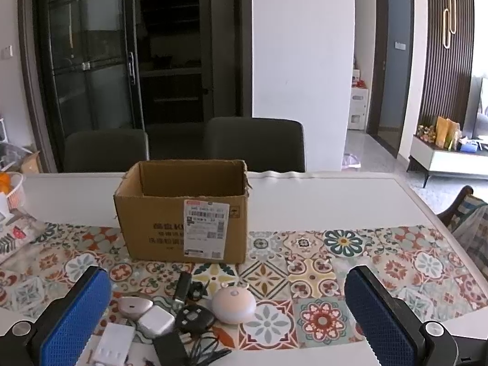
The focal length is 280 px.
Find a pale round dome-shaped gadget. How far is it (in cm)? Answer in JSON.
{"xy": [234, 306], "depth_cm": 40.8}
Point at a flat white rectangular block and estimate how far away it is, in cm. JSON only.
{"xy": [112, 346], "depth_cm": 34.7}
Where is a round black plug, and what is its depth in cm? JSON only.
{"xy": [195, 318], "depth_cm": 39.2}
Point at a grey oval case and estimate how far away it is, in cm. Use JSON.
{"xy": [134, 304], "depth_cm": 41.1}
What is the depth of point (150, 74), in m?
3.285
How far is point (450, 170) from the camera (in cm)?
208.2
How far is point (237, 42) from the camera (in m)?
1.616
